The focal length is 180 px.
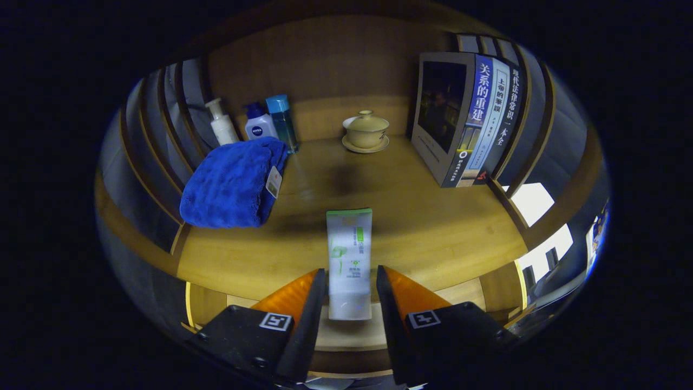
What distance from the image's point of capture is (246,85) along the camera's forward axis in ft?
0.83

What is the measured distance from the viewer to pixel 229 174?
227mm

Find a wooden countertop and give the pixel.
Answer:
(433, 227)

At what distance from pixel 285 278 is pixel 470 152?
0.973ft

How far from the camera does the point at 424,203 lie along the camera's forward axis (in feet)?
0.77

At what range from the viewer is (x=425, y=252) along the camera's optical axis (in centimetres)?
18.4

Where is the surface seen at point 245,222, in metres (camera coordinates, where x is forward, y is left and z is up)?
(0.210, 0.146, -0.031)

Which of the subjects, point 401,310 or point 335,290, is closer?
point 401,310

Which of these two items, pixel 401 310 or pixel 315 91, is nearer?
pixel 401 310

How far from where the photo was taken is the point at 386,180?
276 millimetres

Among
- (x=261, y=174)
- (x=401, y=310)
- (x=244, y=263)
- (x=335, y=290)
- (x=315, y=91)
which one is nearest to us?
(x=401, y=310)

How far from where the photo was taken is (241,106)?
0.29m

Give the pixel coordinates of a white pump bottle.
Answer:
[222, 126]

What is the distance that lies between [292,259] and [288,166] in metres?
0.22

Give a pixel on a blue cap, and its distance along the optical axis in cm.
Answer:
(255, 110), 27.8 cm

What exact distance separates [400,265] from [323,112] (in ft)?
1.21

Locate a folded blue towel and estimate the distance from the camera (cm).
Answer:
(230, 184), 21.5 cm

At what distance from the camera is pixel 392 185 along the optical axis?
0.27 metres

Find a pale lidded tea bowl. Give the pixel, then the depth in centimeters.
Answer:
(366, 130), 29.1 centimeters

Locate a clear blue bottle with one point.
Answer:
(282, 121)

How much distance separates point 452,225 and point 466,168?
10.1 cm

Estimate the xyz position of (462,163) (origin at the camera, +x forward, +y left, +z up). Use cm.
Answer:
(21.3, -15.7, 6.3)

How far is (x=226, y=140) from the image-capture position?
1.004 ft
